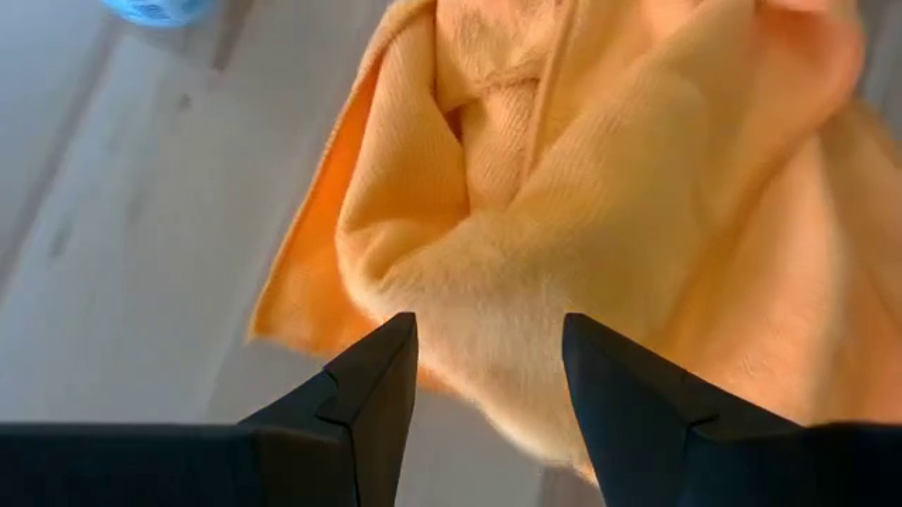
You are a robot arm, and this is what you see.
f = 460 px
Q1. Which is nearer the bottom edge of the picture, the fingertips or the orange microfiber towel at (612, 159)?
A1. the fingertips

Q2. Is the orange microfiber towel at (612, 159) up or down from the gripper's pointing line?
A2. up

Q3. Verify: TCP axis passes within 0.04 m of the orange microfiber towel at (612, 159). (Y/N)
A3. N

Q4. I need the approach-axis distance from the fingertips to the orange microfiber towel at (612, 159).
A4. about 1.7 in

